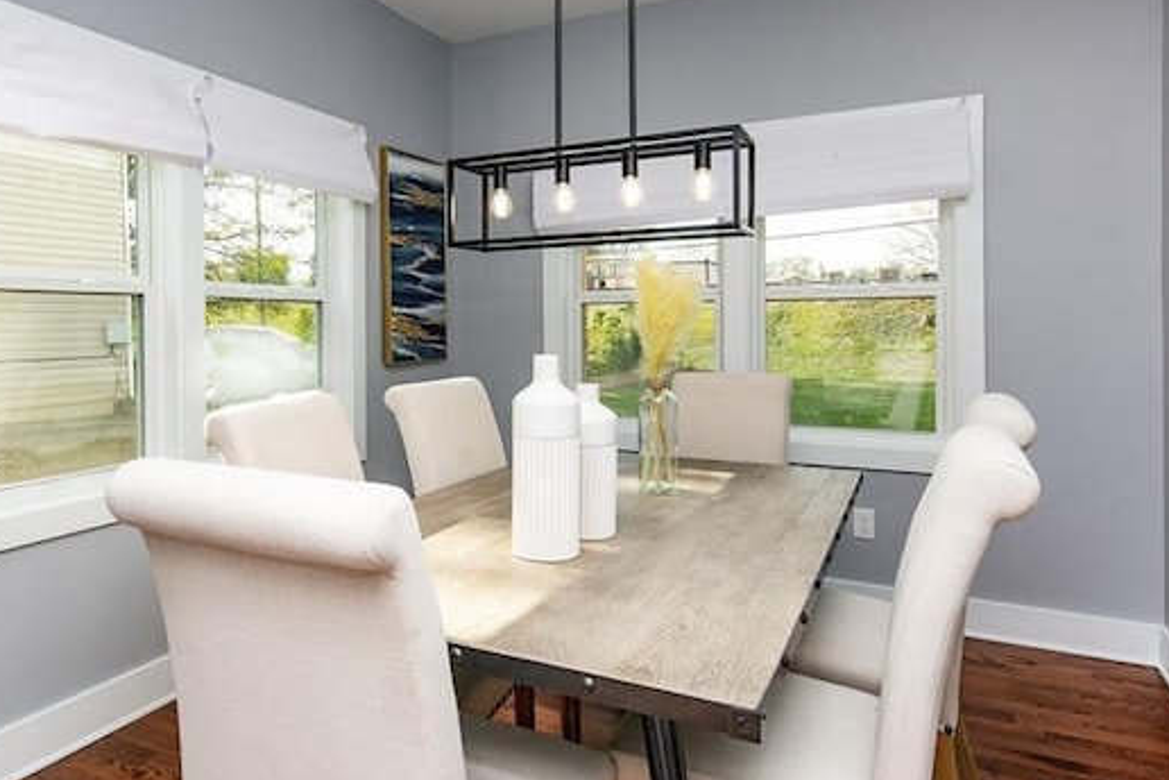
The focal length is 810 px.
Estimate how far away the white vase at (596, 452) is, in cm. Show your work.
Edges: (593, 382), (599, 541)
Actual size ≈ 34.6 cm
Size in the image = √((599 - 593)² + (541 - 382)²) = 159 px
Distance from the camera = focal length × actual size / size in the image = 810 × 34.6 / 159 = 176.3 cm
